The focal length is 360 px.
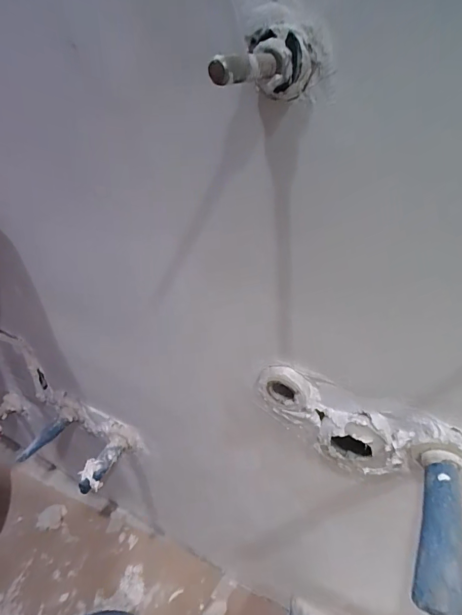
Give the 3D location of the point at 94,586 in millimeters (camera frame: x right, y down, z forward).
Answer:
(-230, 471, 611)

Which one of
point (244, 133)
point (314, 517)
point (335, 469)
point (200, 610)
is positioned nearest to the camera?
point (244, 133)

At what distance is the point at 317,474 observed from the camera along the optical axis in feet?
1.11

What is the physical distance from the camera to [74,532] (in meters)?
0.67

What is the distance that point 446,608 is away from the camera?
0.603ft

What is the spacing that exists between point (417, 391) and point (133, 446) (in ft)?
1.24

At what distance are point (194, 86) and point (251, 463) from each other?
35.2 centimetres

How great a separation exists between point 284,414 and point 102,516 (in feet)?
1.89

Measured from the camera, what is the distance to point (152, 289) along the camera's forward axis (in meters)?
0.31

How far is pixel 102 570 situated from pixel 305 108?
759 millimetres

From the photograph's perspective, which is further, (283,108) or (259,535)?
(259,535)

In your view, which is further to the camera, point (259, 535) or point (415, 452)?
point (259, 535)

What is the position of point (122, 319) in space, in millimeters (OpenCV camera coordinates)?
(-105, 12, 351)

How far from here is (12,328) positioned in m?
0.46

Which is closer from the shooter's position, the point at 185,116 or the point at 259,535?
the point at 185,116

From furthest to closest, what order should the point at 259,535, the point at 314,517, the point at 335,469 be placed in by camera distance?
1. the point at 259,535
2. the point at 314,517
3. the point at 335,469

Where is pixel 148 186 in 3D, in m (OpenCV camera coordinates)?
(-0.060, -0.089, 0.266)

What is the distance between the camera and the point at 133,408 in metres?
0.44

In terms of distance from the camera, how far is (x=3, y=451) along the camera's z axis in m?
0.80

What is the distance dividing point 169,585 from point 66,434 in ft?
1.10

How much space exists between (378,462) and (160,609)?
537 millimetres

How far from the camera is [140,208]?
30.1 centimetres

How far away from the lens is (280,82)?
0.16m
